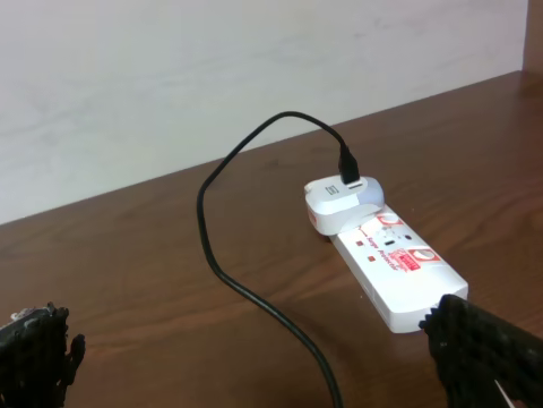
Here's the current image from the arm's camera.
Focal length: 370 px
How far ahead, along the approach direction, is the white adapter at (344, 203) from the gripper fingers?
The white adapter at (344, 203): 233 mm.
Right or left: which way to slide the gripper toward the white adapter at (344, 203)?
Going by the photo, right.
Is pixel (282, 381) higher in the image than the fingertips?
No.
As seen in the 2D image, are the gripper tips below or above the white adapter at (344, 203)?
In the 2D image, the gripper tips are below the white adapter at (344, 203).
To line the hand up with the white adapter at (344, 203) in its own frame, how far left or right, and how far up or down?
You'd move 95 mm to the right and 69 mm down.
